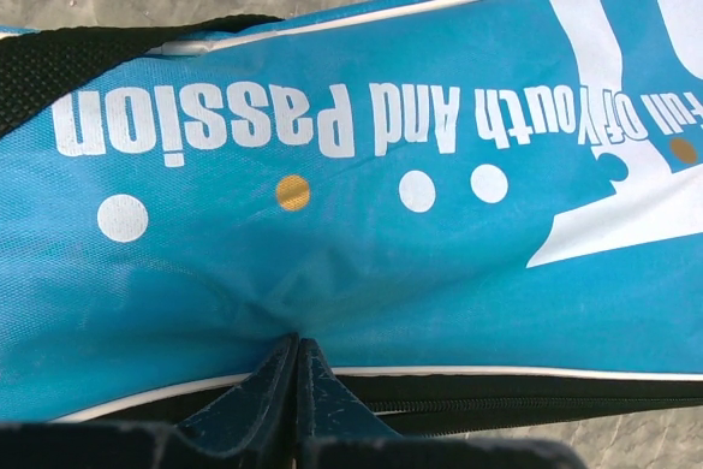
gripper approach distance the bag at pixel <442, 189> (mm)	30
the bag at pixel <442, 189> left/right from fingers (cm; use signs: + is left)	-4.3
